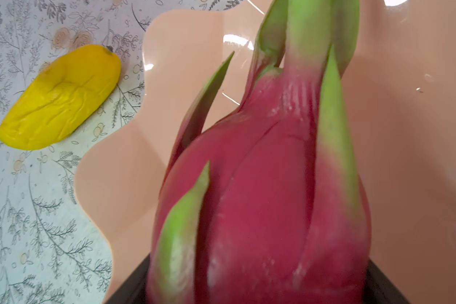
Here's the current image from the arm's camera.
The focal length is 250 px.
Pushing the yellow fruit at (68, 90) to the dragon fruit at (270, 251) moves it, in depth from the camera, closer
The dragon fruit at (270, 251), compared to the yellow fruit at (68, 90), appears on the right side in the image.
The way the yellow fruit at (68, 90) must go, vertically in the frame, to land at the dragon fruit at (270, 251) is down.
